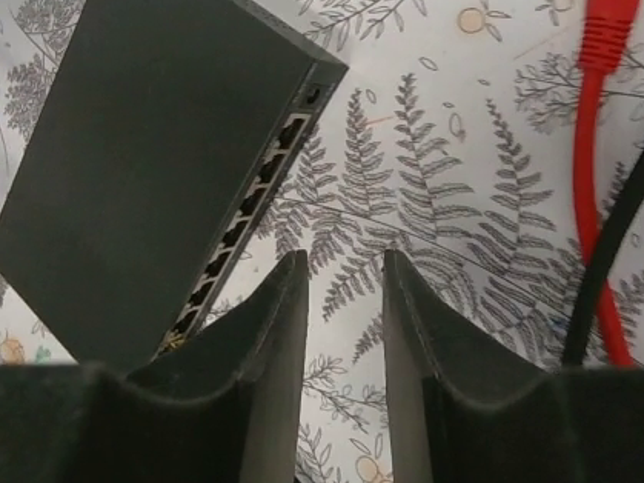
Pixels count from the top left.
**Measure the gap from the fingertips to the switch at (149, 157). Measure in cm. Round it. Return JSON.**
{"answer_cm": 11}

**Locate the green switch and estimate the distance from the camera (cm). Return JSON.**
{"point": null, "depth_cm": null}

